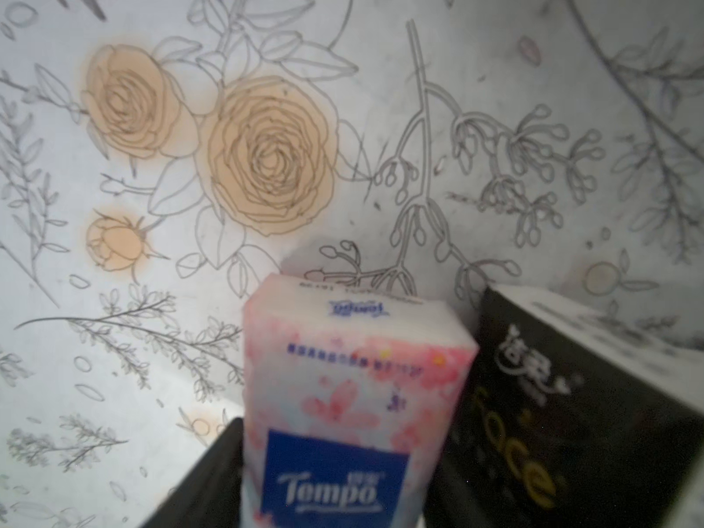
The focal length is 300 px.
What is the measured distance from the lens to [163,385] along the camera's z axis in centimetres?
10.2

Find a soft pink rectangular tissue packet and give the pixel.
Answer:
(353, 402)

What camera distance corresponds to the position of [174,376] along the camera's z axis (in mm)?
101

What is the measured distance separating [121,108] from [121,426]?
0.11 metres

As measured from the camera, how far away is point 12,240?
9.0 centimetres

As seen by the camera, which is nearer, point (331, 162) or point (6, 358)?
point (331, 162)

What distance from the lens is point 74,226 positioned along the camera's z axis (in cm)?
8.8

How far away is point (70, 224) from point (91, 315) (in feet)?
0.10

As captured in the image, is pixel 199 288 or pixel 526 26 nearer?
pixel 526 26

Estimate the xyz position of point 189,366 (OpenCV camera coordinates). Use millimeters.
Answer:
(-57, 33, 99)

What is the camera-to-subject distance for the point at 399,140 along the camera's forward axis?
0.08 metres

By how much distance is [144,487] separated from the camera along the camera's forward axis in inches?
4.56

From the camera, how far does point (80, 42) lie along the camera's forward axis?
7.4 cm

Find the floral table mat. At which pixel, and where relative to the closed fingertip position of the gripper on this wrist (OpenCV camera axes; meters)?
(51, 229), offset (-0.091, -0.061, -0.007)

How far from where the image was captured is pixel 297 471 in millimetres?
68

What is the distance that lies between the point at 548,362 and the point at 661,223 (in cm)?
5.2

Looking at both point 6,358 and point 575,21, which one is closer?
point 575,21

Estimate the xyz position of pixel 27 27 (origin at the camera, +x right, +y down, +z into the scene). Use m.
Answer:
(-0.087, -0.059, 0.074)

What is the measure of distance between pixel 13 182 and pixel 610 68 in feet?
0.55
